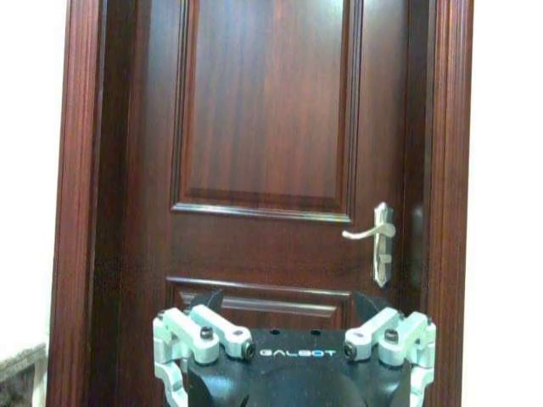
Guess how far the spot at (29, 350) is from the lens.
52.1 centimeters
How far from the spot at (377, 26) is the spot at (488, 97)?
27.0 centimeters
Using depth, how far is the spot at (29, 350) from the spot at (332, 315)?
62.4 centimeters
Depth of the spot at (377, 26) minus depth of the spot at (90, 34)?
8.7 centimeters
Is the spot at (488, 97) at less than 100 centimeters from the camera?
yes
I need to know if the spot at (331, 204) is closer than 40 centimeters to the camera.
no
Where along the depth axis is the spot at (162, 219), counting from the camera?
67.8 centimeters
